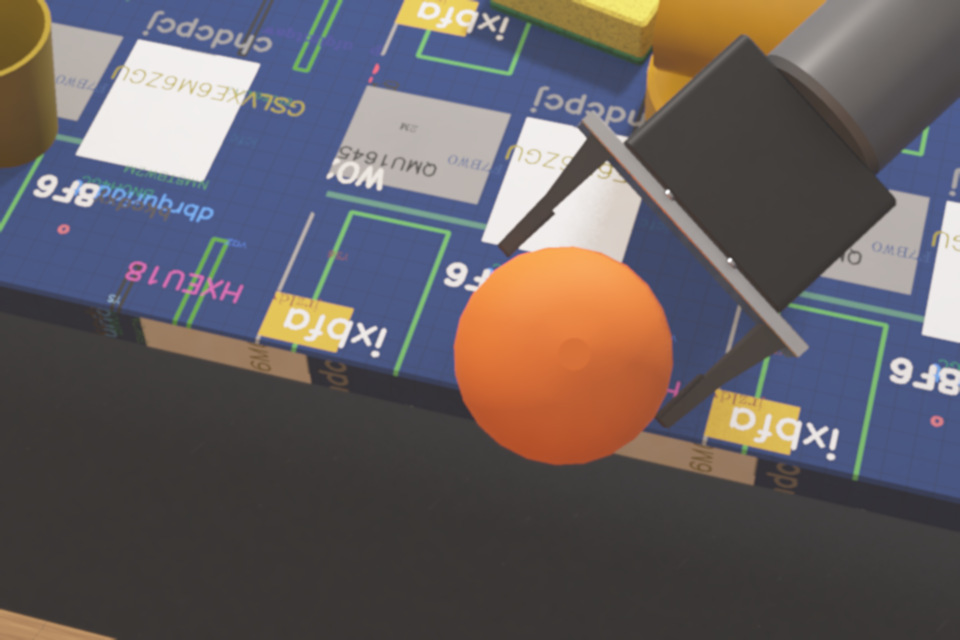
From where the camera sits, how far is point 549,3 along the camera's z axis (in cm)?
114.8

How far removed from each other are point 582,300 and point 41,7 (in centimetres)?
50.5

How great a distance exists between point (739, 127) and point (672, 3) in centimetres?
31.7

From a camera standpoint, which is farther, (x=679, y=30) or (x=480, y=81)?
(x=480, y=81)

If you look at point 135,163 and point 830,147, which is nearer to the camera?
point 830,147

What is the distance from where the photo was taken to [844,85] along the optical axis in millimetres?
699

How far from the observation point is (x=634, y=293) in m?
0.693

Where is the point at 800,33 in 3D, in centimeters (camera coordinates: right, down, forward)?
(11.8, -10.6, 71.8)

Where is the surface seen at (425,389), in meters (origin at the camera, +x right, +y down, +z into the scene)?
(-0.029, 0.037, 1.023)

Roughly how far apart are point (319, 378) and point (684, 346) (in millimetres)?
196

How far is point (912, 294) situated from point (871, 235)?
0.045 metres

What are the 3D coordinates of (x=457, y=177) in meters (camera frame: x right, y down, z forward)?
(-0.013, -0.081, 1.100)

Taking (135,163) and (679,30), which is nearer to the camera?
(679,30)

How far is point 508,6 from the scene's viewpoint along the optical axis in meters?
1.169

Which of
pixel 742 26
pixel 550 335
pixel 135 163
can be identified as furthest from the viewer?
pixel 135 163

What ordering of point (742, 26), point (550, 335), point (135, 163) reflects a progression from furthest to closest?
point (135, 163), point (742, 26), point (550, 335)

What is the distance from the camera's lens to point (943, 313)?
1.036m

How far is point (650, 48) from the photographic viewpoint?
1150 mm

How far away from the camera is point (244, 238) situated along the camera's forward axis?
107.6cm

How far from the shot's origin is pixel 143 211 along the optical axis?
108.9cm

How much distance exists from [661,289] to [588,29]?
7.34 inches

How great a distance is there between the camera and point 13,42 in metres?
1.110

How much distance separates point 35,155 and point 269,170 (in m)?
0.135
